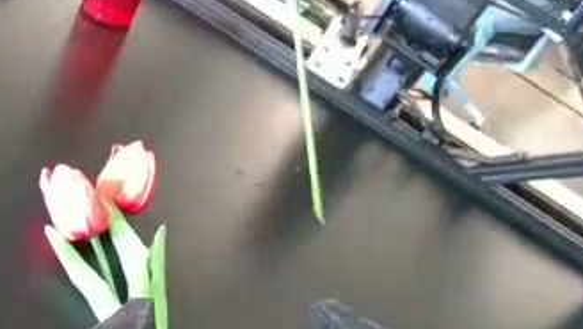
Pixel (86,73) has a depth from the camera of 18.2 inches.
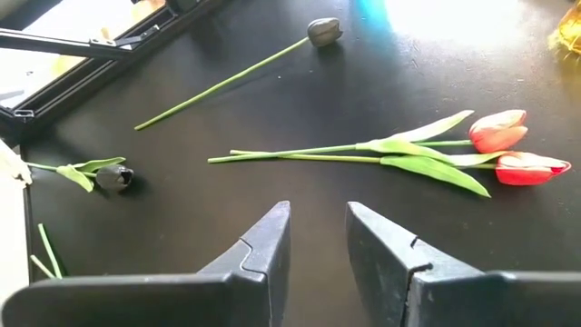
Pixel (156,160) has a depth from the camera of 16.0 inches.
